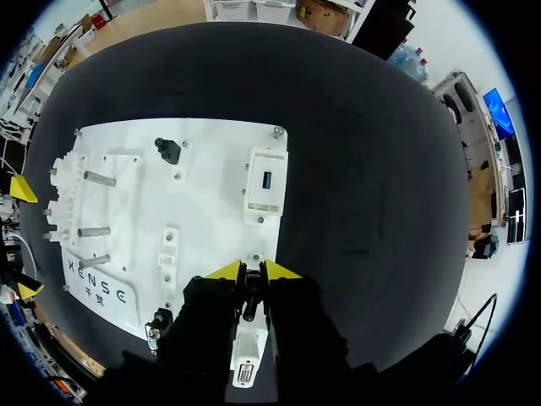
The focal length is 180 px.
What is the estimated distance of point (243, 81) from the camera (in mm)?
165

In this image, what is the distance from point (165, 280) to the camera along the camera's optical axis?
134mm

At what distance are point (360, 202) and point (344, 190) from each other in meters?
0.023

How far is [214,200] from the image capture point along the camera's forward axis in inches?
5.64

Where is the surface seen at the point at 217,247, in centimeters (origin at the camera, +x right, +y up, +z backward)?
(-3.5, -4.0, -13.9)

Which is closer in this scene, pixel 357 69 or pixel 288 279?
pixel 288 279

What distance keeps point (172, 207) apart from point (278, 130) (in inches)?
4.47

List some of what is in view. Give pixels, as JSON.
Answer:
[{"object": "white socket block", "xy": [245, 359]}, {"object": "Ethernet cable", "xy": [250, 291]}]

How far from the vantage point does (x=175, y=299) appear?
0.132 m

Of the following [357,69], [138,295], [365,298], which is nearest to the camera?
[138,295]

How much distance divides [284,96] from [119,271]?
25.5 cm

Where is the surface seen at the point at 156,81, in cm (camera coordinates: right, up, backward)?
(-13.2, 14.8, -16.2)

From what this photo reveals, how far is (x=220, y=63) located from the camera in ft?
0.548

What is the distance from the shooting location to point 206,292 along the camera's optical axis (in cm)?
7.6

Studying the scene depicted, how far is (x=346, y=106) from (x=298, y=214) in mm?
138

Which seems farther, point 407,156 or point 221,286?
point 407,156

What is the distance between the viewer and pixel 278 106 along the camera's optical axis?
16.4 centimetres

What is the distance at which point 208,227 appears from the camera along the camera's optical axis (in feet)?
0.462
